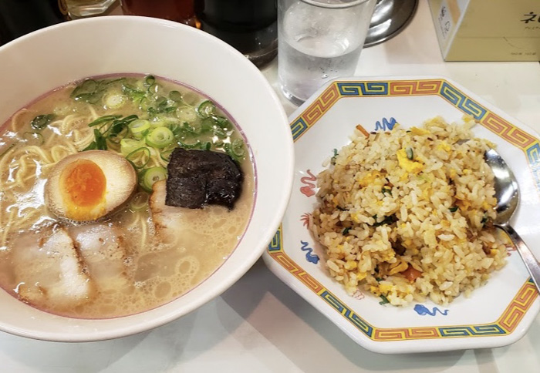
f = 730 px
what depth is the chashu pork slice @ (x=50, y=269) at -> ~0.419 m
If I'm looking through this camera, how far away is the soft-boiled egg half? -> ~0.442 m
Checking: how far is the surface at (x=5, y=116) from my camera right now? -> ~0.464 m
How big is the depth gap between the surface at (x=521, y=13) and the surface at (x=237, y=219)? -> ~0.147 m
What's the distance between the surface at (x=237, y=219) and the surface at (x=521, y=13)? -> ~0.309 m
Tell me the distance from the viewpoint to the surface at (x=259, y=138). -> ~0.447 m
